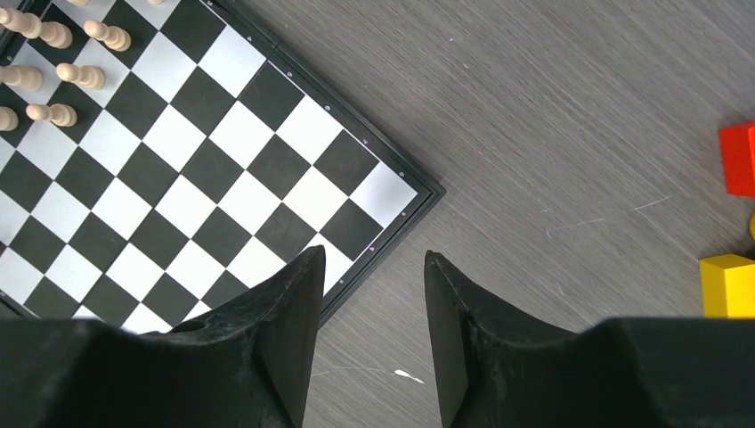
To make the centring error on the pale pawn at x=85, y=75 worse, should the camera be rotated right or left?
right
If the camera were level and pointing due south, would the pale pawn be toward the east or west?
east
